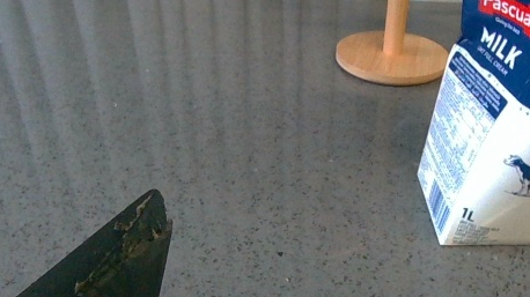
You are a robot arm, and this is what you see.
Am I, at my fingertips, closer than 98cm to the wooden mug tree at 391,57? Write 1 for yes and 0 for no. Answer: 1
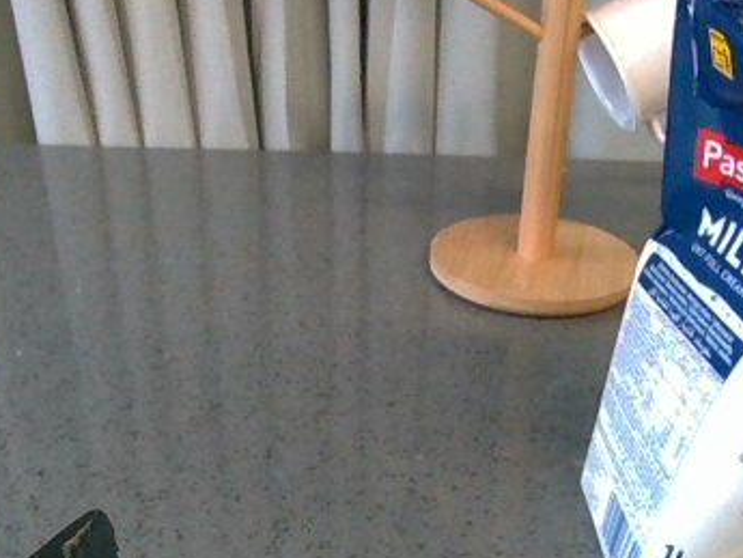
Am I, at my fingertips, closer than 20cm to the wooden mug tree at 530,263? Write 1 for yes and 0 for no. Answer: 0
